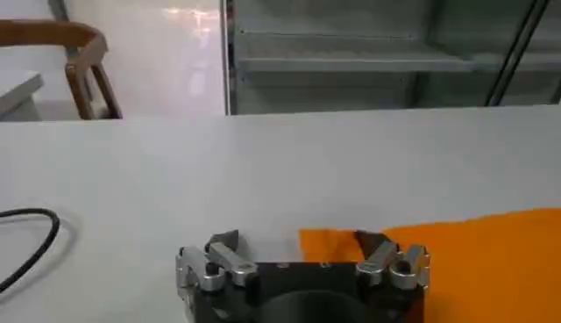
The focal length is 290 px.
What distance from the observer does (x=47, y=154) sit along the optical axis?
1.022 ft

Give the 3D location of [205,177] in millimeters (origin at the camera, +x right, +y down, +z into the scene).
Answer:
(-76, 13, 291)

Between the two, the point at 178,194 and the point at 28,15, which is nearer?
the point at 178,194

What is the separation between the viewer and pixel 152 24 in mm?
1312

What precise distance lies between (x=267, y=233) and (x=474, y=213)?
194mm

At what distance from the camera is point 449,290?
0.197 metres

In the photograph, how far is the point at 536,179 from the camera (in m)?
0.320

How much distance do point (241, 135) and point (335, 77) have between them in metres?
1.077

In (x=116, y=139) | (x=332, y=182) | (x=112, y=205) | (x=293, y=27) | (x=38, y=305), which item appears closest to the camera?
(x=38, y=305)

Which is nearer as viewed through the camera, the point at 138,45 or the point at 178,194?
the point at 178,194

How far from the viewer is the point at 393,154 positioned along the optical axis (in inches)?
13.77

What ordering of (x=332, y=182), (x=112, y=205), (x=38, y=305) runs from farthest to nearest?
(x=332, y=182)
(x=112, y=205)
(x=38, y=305)

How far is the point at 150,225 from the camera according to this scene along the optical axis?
0.234 metres

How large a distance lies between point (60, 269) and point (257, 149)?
21.2 centimetres

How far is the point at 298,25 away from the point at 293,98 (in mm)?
311

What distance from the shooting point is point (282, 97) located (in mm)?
1347

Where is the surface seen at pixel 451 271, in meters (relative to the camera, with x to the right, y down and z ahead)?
(0.125, 0.078, 0.210)

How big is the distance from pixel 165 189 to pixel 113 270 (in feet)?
0.300

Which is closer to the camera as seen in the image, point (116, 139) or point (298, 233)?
point (298, 233)

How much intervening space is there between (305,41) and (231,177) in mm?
1008

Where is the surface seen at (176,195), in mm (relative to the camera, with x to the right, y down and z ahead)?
(-97, 28, 267)

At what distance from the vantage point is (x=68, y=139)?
34.0 centimetres

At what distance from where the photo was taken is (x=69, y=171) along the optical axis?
28.7 cm
